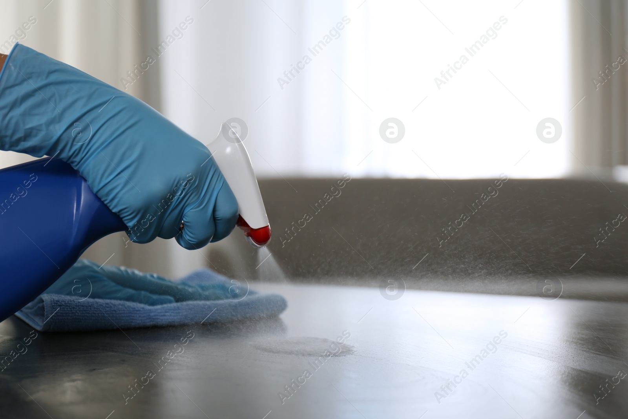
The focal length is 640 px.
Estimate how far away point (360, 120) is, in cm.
79.5
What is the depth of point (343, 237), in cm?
77.8
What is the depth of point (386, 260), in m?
0.763
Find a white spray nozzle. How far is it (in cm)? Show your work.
Position in the image: (241, 184)
Edges: (220, 125), (263, 246)
Size in pixels = √((263 - 220)² + (246 - 125)²) = 128 px
Actual size ≈ 8.5 cm
Distance = focal length × actual size / size in pixels = 640 × 8.5 / 128 = 42.5 cm
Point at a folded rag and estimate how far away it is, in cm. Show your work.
Position in the image: (147, 315)
Edges: (19, 317), (284, 301)
Size in pixels = √((284 - 19)² + (317 - 301)²) = 265 px
Actual size ≈ 21.0 cm
Distance = focal length × actual size / size in pixels = 640 × 21.0 / 265 = 50.7 cm
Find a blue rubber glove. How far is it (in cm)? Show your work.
Position in the image: (139, 286)
Edges: (50, 286), (238, 291)
Size in pixels = √((238 - 50)² + (291 - 286)²) = 188 px
Actual size ≈ 17.3 cm
Distance = focal length × actual size / size in pixels = 640 × 17.3 / 188 = 58.9 cm
